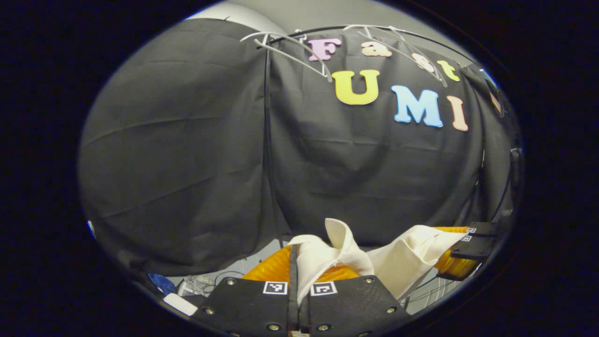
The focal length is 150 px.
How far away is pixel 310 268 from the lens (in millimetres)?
83

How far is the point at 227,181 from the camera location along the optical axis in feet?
2.404

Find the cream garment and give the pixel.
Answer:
(346,260)

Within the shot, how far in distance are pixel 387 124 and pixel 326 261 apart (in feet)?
2.761

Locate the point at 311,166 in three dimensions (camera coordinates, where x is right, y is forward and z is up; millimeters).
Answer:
(79, 863, 30)

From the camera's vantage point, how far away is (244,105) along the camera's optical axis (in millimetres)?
760

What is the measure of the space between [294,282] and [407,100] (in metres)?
1.010

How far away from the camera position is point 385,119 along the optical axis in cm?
68.3

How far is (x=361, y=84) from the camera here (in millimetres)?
712

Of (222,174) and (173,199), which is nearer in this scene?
(173,199)

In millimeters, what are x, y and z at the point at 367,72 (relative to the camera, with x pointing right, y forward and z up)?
(439, 672, 709)

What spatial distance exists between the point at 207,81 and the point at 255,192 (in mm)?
791

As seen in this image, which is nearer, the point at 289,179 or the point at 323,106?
the point at 323,106

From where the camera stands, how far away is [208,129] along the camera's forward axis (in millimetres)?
620

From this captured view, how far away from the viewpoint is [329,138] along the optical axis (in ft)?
2.638

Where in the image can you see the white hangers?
(299, 54)

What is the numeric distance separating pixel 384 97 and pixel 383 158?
414 mm

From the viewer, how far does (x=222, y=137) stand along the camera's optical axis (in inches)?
26.96
